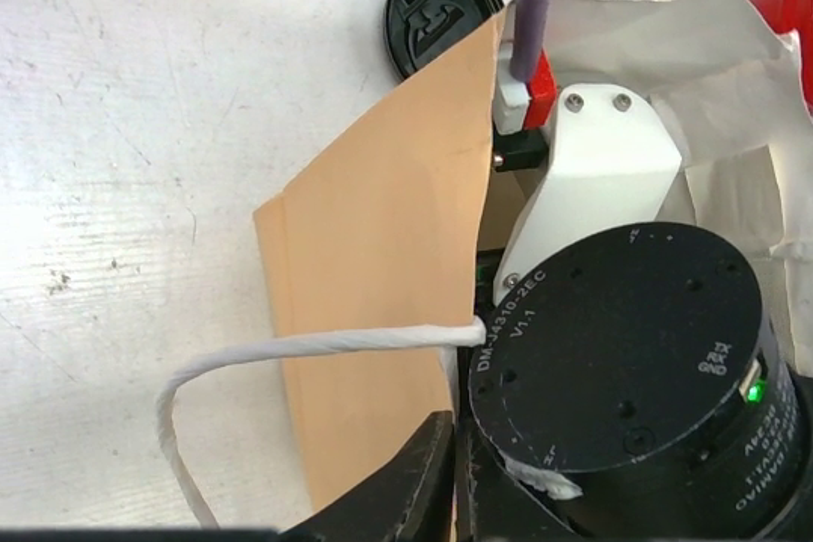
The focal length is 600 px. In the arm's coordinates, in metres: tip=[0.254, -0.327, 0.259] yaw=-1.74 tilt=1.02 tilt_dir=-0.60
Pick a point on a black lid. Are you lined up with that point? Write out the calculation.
Black lid: at (426, 21)
Spot straight below the gripper: (455, 428)
Offset right in the image ≈ 0.106 m (measured parallel to the ground, though from here the point appears left of the landing spot)
Offset up in the image ≈ 0.238 m
Image right, in the arm's axes = (cos(yaw), sin(yaw)) = (cos(-1.74), sin(-1.74)) = (-0.168, -0.986)
Image up, in the arm's axes = (-sin(yaw), cos(yaw)) = (0.986, -0.168)
Move = offset right * image right + offset up * image up = 0.106 * (-0.168, -0.986) + 0.238 * (0.986, -0.168) = (0.217, -0.144) m
Goal = tip + move = (0.254, -0.327) + (0.217, -0.144) = (0.471, -0.471) m
Distance to move = sqrt(0.217^2 + (-0.144)^2) = 0.260 m
Lined up (within 0.02 m)? 0.260 >= 0.02, so no
